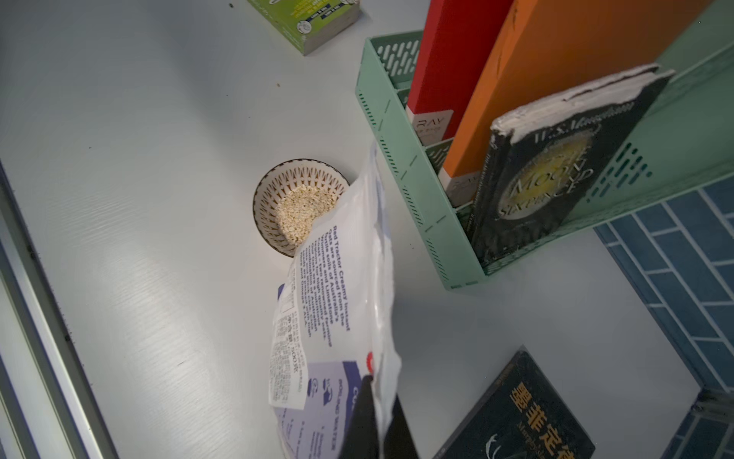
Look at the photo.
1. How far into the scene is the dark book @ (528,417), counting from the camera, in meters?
0.34m from the camera.
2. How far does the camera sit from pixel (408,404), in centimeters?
It's about 32cm away.
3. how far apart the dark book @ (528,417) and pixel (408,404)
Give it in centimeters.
They're about 16cm apart.
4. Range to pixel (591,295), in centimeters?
That's 44cm.
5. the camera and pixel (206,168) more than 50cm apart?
no
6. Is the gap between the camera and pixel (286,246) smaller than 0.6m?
yes
